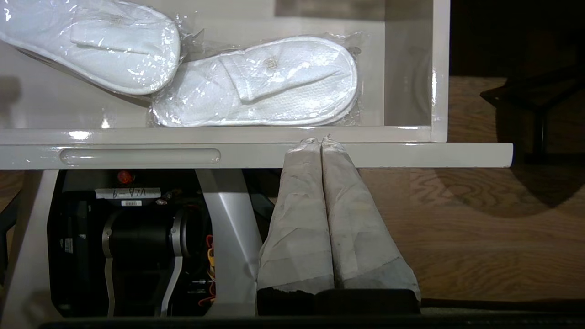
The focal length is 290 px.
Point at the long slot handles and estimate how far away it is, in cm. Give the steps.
Pixel: (139, 156)
Opposite edges: (60, 158), (220, 158)
Apparent span = 220 - 60 = 160 px
Actual span ≈ 11.8 cm
Distance = focal length * actual span / apparent span = 290 * 11.8 / 160 = 21.4 cm
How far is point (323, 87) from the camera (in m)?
0.364
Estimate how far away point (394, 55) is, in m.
0.356
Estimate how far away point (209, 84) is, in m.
0.366
